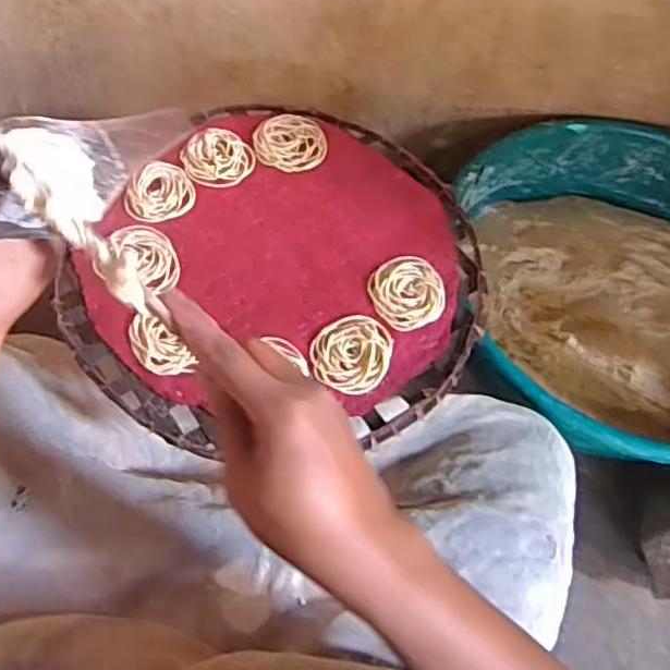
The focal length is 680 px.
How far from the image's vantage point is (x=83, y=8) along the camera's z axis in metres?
0.72

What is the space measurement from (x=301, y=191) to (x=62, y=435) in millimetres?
324

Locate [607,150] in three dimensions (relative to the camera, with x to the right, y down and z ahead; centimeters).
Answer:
(34.5, -24.0, 92.1)

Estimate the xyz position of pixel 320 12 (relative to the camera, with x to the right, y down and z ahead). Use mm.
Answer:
(-18, -369, 762)

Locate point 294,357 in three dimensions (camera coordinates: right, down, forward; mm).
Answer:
(-37, 18, 581)

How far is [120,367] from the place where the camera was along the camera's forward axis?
555mm

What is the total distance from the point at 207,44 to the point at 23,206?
572mm

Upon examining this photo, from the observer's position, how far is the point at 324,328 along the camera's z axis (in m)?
0.60

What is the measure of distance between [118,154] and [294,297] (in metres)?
0.26

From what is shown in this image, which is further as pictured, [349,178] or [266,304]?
[349,178]

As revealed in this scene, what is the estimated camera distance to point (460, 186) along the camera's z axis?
31.99 inches

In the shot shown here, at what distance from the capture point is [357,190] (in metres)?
0.68

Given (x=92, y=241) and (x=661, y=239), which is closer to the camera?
(x=92, y=241)

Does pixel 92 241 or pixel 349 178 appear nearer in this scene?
pixel 92 241

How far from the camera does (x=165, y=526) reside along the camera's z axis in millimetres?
548

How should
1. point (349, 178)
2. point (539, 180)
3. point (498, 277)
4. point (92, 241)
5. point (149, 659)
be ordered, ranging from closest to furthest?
point (92, 241) → point (149, 659) → point (349, 178) → point (498, 277) → point (539, 180)

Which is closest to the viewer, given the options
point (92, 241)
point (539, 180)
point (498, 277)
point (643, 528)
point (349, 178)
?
point (92, 241)

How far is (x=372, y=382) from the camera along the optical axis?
1.897ft

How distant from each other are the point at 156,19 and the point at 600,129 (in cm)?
56.6

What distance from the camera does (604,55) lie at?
0.81 meters

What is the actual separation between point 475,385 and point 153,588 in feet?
1.46

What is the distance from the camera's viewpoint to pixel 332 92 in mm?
858

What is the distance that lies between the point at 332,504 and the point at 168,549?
10.57 inches
